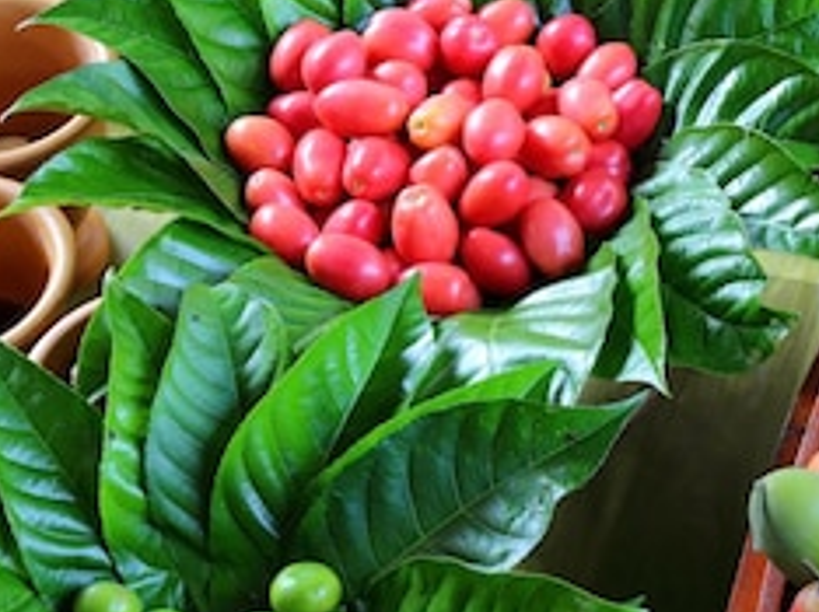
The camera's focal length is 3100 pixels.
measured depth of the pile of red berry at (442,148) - 1.3 m
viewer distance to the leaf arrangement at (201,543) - 1.3 m
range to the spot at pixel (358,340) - 1.2 m
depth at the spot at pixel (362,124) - 1.4 m
